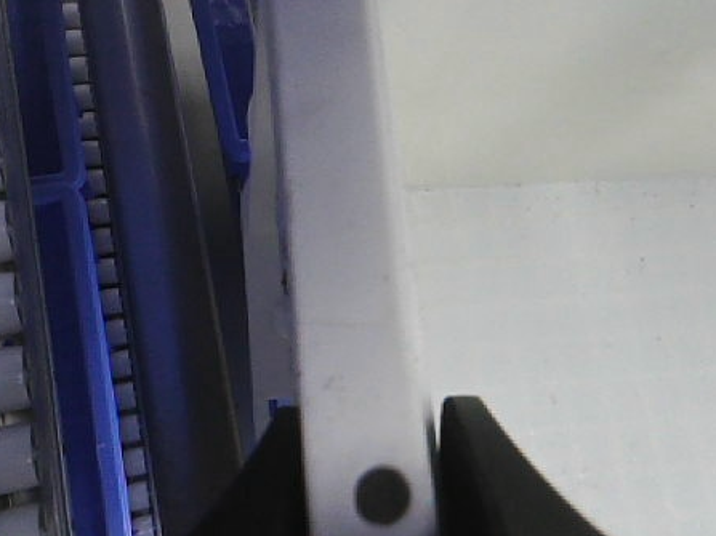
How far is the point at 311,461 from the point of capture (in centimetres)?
9.0

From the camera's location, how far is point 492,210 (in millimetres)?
338

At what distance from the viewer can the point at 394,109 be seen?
275mm

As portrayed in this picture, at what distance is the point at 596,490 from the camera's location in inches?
11.38

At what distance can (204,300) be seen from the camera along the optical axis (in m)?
0.366

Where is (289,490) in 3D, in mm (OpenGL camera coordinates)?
(-8, -26, -93)

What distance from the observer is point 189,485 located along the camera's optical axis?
332 mm

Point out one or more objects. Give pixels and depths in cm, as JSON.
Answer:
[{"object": "round stud", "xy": [380, 495], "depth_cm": 8.8}]

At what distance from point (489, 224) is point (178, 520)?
6.95 inches

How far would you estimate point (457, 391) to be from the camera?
1.077 ft

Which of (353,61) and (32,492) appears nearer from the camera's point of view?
(353,61)

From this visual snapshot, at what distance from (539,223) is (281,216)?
0.843 ft

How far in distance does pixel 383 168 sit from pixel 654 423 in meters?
0.261

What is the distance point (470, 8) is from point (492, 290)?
5.66 inches

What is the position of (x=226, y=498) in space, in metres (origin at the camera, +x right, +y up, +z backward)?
(-0.015, -0.026, -0.092)

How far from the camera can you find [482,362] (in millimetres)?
323

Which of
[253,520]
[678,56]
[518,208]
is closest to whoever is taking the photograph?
[253,520]

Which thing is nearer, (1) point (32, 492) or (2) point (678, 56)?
(2) point (678, 56)
